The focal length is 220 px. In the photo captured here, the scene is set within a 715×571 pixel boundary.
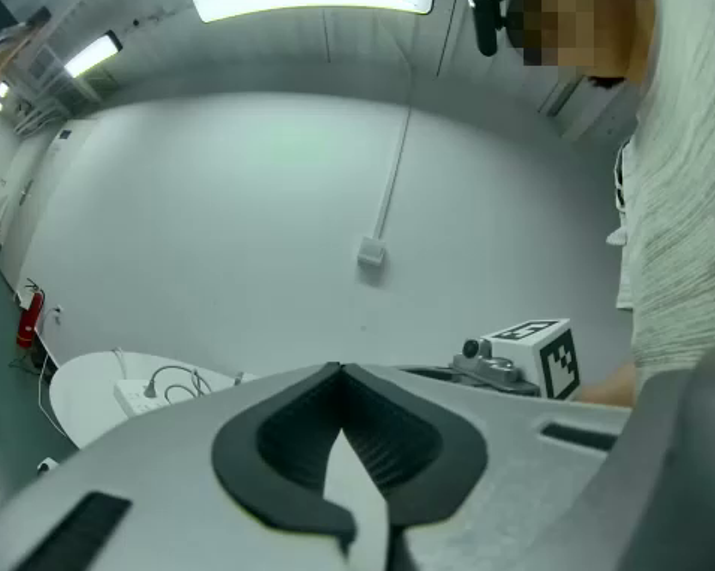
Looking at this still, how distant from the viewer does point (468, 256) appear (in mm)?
809

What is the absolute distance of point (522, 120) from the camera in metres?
0.93

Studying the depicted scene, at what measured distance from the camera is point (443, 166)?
86.9 centimetres

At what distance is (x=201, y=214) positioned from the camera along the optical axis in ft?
2.75

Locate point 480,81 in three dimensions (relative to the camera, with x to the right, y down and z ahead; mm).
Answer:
(754, -1165, 927)

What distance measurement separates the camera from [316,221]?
0.83 m

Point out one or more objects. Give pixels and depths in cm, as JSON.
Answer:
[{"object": "power strip", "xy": [148, 395], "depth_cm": 38.7}]

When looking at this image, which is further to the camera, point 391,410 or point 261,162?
point 261,162

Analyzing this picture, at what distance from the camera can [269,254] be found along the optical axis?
2.648 feet

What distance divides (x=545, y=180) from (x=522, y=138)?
0.27 metres

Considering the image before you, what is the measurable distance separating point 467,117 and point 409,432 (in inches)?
53.63

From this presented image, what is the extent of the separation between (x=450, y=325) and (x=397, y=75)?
136.0cm

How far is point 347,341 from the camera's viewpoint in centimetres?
76.1

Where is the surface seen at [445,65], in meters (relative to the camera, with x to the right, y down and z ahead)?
(0.529, -1.233, 0.897)

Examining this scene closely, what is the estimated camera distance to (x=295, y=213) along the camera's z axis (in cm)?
83.4

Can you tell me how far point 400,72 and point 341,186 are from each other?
91.0 centimetres

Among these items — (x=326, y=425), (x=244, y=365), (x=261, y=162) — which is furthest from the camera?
(x=261, y=162)

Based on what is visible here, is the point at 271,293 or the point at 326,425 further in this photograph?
the point at 271,293
